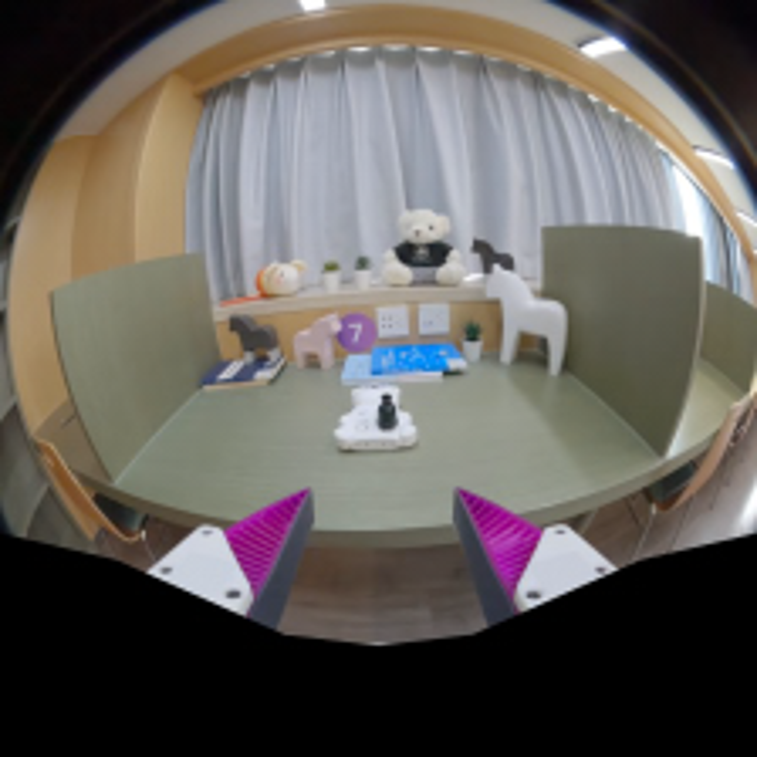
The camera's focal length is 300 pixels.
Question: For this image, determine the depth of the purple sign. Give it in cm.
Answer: Somewhere near 84.5 centimeters.

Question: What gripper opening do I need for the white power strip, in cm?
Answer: Something like 11.9 centimeters.

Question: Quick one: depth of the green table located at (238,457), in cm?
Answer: Maybe 46.5 centimeters.

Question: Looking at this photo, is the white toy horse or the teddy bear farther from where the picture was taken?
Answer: The teddy bear is more distant.

